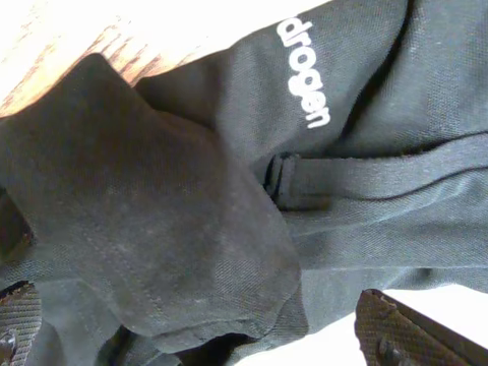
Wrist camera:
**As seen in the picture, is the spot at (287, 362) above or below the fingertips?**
Below

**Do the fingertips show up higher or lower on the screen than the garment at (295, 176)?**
Lower

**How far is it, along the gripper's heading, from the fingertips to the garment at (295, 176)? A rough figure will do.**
6 cm

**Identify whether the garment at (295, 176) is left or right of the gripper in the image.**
Right

